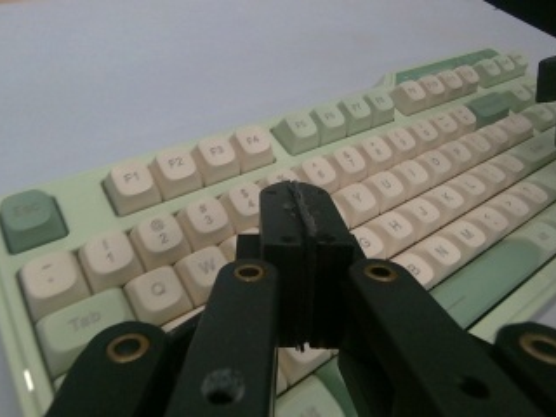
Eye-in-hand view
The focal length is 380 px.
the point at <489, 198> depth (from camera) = 20.0 cm
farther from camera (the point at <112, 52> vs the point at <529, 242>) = the point at <112, 52>
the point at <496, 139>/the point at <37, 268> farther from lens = the point at <496, 139>
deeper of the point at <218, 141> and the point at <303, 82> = the point at <303, 82>
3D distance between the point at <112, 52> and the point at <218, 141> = 15.9 cm
